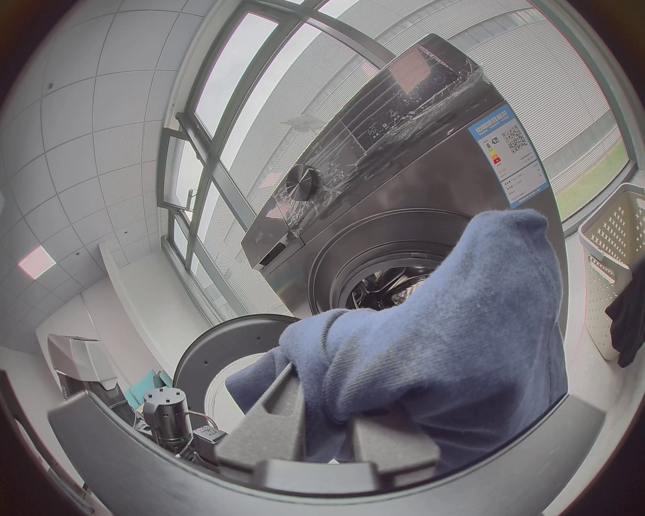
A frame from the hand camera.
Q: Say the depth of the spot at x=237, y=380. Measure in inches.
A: 3.4 inches
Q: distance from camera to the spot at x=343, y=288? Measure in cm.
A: 34.1 centimetres
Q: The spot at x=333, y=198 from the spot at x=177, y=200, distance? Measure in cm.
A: 311.7 centimetres
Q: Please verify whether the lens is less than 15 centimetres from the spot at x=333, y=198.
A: no
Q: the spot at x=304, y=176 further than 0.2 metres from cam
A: yes
